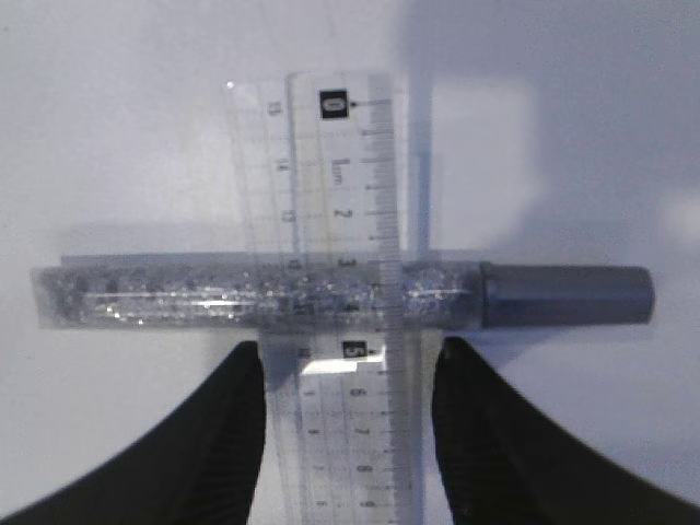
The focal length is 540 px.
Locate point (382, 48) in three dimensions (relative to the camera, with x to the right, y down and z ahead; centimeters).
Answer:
(0.6, -4.1, 11.3)

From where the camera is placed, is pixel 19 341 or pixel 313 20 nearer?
pixel 313 20

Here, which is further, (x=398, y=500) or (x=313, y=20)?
(x=398, y=500)

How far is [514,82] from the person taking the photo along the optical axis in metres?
0.113

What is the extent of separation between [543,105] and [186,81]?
0.077 meters

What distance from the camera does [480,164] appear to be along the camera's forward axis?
0.384 feet

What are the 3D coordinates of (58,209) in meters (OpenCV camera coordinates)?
(-0.069, -0.008, 0.127)

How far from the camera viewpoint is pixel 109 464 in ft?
0.238

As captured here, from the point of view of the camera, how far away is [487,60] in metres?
0.112

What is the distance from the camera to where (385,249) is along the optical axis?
0.391ft

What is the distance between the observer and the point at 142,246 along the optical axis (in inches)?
5.01

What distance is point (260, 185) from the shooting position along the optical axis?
121 millimetres

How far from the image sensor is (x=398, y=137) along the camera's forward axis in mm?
117

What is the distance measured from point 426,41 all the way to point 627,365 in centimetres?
8.6

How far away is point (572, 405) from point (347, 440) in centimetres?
5.4

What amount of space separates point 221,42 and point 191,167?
0.028m

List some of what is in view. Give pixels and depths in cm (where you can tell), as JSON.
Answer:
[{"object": "silver glitter glue pen", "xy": [252, 295], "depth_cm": 11.8}, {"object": "clear ruler", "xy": [347, 415]}]
